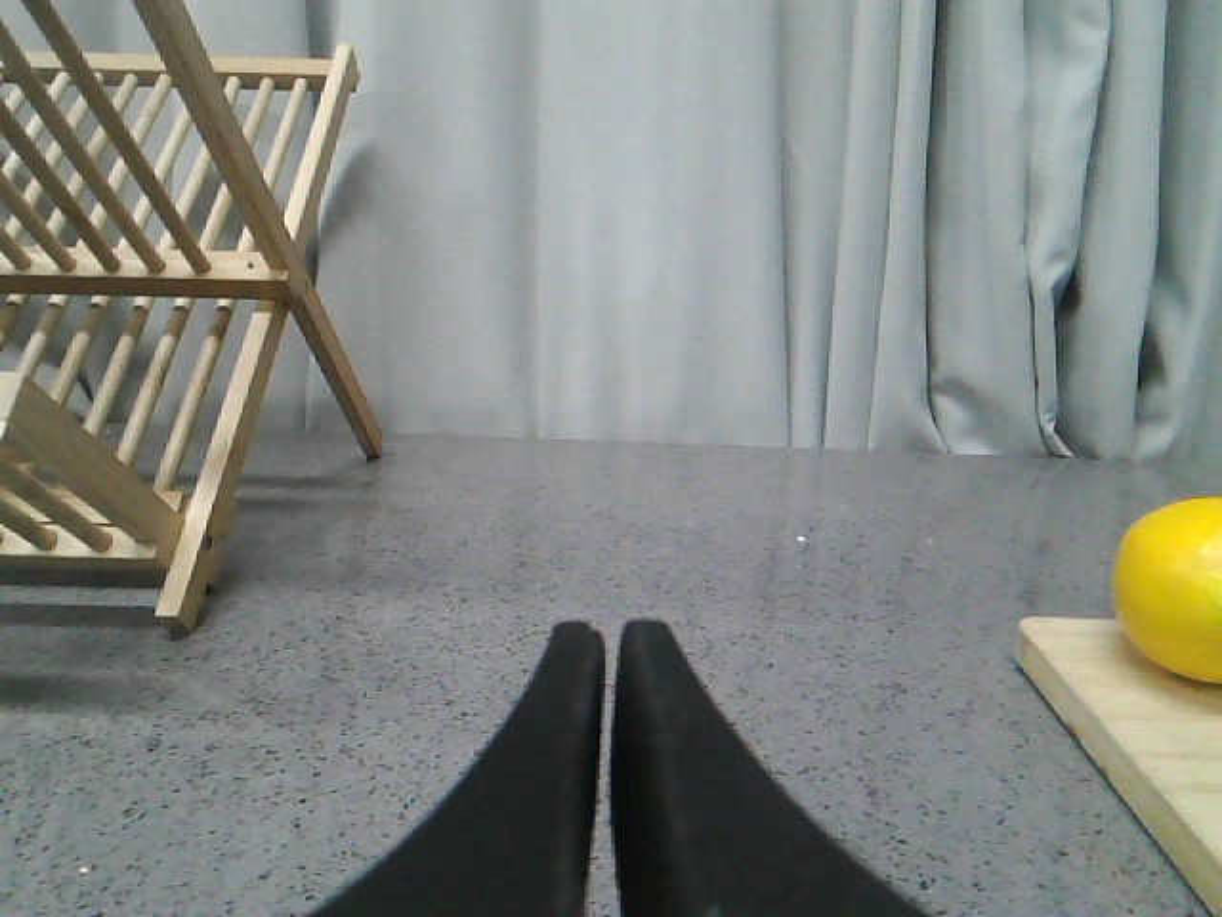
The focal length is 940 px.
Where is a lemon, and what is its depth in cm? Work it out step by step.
Pixel: (1169, 554)
Edges: (1167, 505), (1167, 667)
Span in pixels = 667 - 505 = 162 px
Actual span: about 5.7 cm
Distance from the camera = focal length * actual span / span in pixels = 940 * 5.7 / 162 = 33.1 cm
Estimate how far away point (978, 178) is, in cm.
65.2
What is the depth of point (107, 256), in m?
0.464
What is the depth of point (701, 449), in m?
0.704
